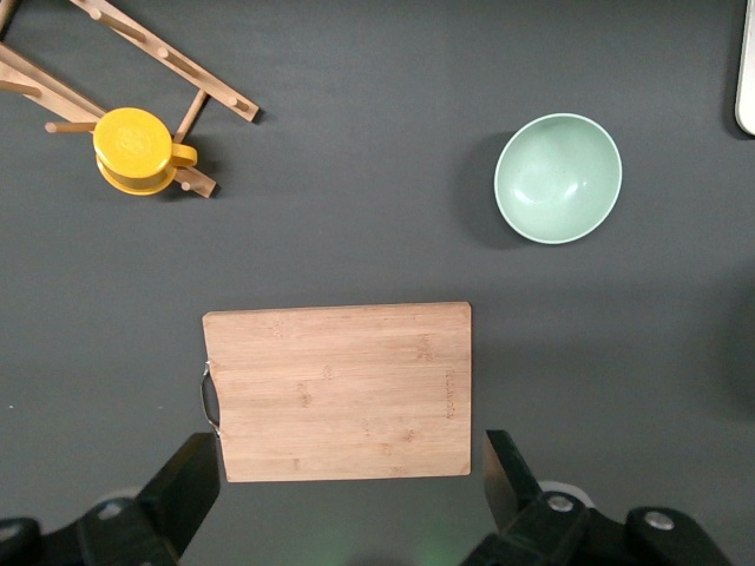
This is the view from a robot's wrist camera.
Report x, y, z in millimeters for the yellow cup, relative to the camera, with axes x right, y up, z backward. (-230, 124, -429)
